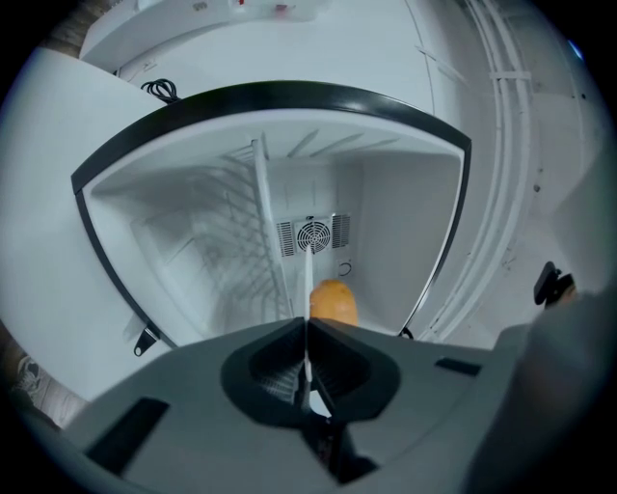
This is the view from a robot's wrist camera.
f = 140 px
[request] depth of the point at 367,340
[reply] 6.6 cm
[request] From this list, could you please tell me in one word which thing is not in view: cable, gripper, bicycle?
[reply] Bicycle
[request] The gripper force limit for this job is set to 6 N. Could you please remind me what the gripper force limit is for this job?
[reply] It is 6 N.
[request] What's the distance between the point at 179,250 and the point at 433,188?
[reply] 40.1 cm
[request] Tell me how much more distant the fan vent near 313,234 is than the point at 295,124.
[reply] 25.1 cm
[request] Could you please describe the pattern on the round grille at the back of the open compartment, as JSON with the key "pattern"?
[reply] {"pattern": "concentric rings"}
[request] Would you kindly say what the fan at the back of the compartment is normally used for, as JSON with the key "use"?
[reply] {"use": "moving air"}
